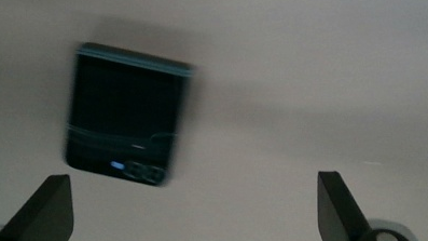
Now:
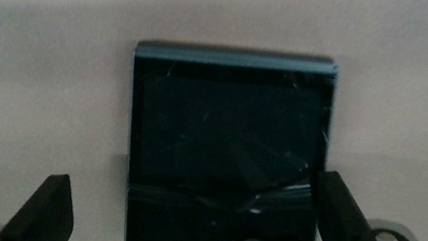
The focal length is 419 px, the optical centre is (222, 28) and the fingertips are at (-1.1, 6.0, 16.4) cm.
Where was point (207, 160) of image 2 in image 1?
[113, 114]
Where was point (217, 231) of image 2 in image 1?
[115, 154]
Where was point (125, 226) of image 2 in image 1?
[65, 148]
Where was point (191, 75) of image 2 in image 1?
[110, 68]
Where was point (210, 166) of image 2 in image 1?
[115, 118]
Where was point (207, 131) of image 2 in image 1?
[116, 99]
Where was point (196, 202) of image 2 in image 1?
[105, 140]
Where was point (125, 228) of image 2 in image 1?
[65, 149]
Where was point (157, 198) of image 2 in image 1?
[84, 135]
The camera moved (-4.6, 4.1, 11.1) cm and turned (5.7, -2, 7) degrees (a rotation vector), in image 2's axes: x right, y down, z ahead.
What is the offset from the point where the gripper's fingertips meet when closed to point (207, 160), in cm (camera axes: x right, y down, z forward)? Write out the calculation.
In image 1: (113, 114)
Lens distortion: small
Corrected for the turn = (113, 114) rotated by (-5.7, 2, -7) degrees = (140, 170)
Disparity in x = 140 − 207 = -67 px
Pixels from centre = 140 − 222 = -82 px
Depth = (focal length × move right − pixels from centre × move ahead) / disparity = (419 × (-4.6) − (-82) × 11.1) / (-67) = (-1927.4 − (-910.2)) / (-67) = -1017.2 / (-67) = 15.2 cm
Right of the camera = (x − centre x) × depth / focal length = (207 − 222) × 15.2 / 419 = -0.5 cm
Down from the camera = (y − centre y) × depth / focal length = (160 − 28) × 15.2 / 419 = 4.8 cm
Offset = (right, down, depth) − fingertips = (-0.5, 4.8, 15.2) − (-1.1, 6.0, 16.4) = (0.6, -1.2, -1.2) cm
Between the fingers? maybe
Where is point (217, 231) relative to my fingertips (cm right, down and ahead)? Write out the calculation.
In image 1: (115, 154)
Lens distortion: small
Corrected for the turn = (115, 154) rotated by (-5.7, 2, -7) degrees = (146, 212)
Disparity in x = 146 − 217 = -71 px
Pixels from centre = 146 − 222 = -76 px
Depth = (focal length × move right − pixels from centre × move ahead) / disparity = (419 × (-4.6) − (-76) × 11.1) / (-71) = (-1927.4 − (-843.6)) / (-71) = -1083.8 / (-71) = 15.3 cm
Right of the camera = (x − centre x) × depth / focal length = (217 − 222) × 15.3 / 419 = -0.2 cm
Down from the camera = (y − centre y) × depth / focal length = (231 − 28) × 15.3 / 419 = 7.4 cm
Offset = (right, down, depth) − fingertips = (-0.2, 7.4, 15.3) − (-1.1, 6.0, 16.4) = (0.9, 1.4, -1.1) cm
Between the fingers? maybe
